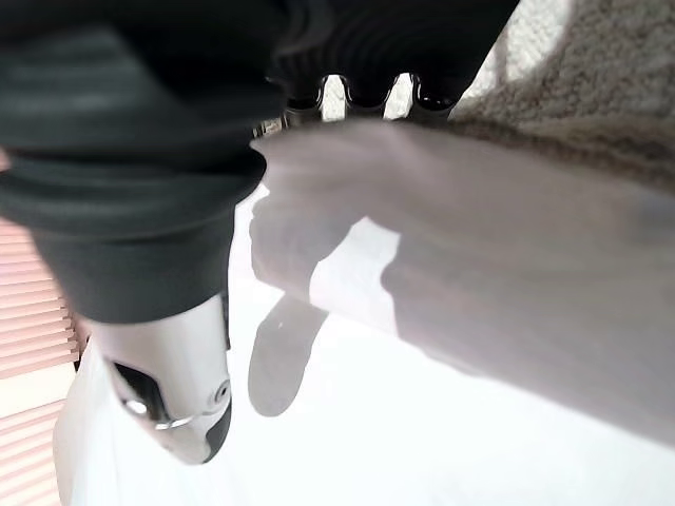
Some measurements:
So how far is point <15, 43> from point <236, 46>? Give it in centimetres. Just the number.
5.6
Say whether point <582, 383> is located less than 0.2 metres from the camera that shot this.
yes
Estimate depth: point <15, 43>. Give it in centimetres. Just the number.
8.1
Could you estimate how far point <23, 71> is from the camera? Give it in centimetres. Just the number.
8.6
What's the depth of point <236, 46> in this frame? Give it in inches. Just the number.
4.1
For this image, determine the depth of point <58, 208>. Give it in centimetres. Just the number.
10.8
